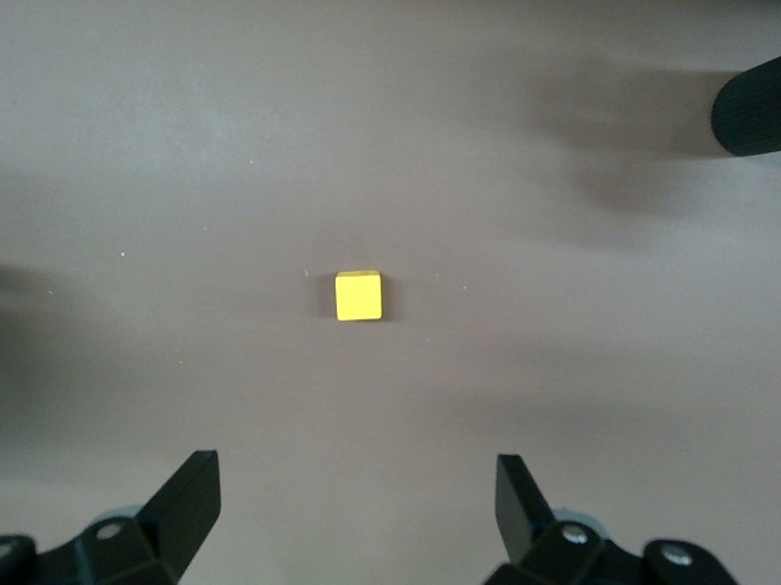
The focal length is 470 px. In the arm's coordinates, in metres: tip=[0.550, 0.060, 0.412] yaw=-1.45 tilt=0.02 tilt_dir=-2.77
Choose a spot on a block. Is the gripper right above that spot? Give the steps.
Block: pixel (360, 296)
Where the gripper would land: (379, 304)
Gap right in the image ≈ -0.021 m
Gap up in the image ≈ 0.010 m
Image right, in the arm's axes = (cos(yaw), sin(yaw)) = (cos(-1.45), sin(-1.45)) = (0.121, -0.993)
Image up, in the arm's axes = (-sin(yaw), cos(yaw)) = (0.993, 0.121)
Move = gap right · image right + gap up · image up = -0.021 · (0.121, -0.993) + 0.010 · (0.993, 0.121) = (0.007, 0.022) m
Goal = tip + move = (0.550, 0.060) + (0.007, 0.022) = (0.557, 0.082) m
Length of the move = √(0.007² + 0.022²) = 0.023 m
Lined up (within 0.02 m)? 0.023 ≥ 0.02, so no
